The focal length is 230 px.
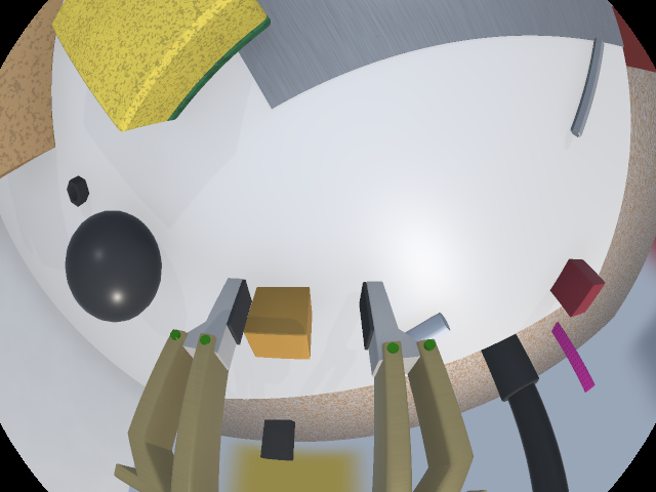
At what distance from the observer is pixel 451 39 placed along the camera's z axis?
5.7cm

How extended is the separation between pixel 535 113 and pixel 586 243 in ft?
0.486

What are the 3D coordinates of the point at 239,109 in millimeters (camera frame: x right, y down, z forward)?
(-35, -54, 75)

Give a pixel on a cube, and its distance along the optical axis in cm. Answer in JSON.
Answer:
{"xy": [577, 287], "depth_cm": 10.8}

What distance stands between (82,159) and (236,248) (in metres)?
0.119

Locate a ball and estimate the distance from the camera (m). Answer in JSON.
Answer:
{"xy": [113, 265], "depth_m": 0.065}

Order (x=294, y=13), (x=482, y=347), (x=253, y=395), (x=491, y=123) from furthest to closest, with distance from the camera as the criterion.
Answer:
(x=253, y=395) → (x=482, y=347) → (x=491, y=123) → (x=294, y=13)

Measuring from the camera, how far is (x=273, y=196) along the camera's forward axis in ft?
0.317

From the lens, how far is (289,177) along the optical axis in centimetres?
9.2

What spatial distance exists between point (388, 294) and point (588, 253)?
0.215 meters

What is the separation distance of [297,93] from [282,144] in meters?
0.021

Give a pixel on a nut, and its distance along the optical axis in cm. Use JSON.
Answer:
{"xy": [80, 189], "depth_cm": 7.9}

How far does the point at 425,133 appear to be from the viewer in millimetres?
82

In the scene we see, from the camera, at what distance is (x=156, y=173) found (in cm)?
8.7

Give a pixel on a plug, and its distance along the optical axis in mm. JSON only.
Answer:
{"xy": [429, 328], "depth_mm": 135}

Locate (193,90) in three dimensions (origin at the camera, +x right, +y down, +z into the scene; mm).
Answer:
(-52, -59, 64)

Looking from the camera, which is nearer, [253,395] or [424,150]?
[424,150]

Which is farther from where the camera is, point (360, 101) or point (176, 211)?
point (176, 211)

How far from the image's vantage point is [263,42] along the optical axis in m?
0.060

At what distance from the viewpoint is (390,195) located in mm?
97

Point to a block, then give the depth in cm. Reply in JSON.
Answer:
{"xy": [280, 323], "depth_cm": 10.4}

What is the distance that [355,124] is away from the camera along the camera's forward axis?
0.264 ft
